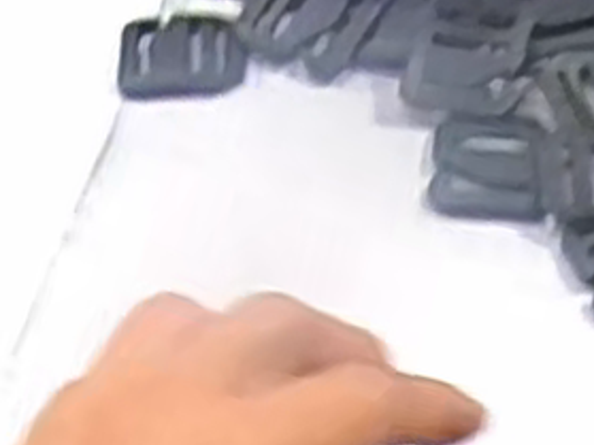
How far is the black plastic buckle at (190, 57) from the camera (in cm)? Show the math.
Edges: (118, 62), (248, 53)
Real size ≈ 3.7 cm
Size in pixels = √((248 − 118)² + (62 − 53)²) = 130 px
Focal length ≈ 1480 px
Distance from the camera = focal length × real size / size in pixels = 1480 × 3.7 / 130 = 42.1 cm
